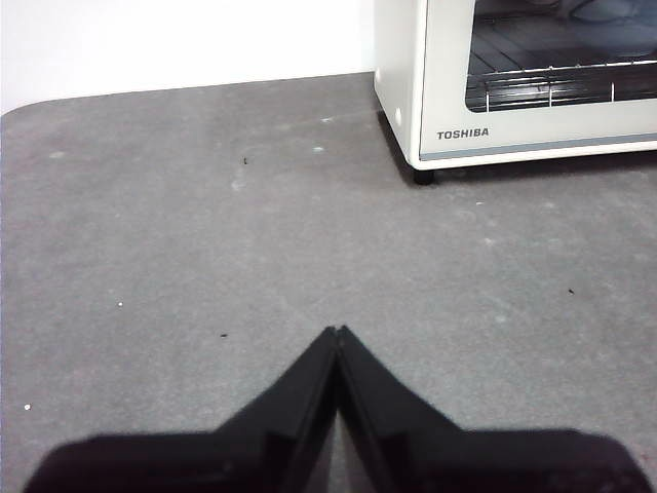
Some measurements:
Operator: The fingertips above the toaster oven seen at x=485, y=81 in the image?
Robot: No.
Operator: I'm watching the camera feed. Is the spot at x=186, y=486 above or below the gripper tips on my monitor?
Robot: Below.
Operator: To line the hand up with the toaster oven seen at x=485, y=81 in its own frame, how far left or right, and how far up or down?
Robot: 4.4 inches to the right and 2.6 inches up.
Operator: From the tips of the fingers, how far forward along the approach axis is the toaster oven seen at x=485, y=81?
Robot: Approx. 10.2 inches.
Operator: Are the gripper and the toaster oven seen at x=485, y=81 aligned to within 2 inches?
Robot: no
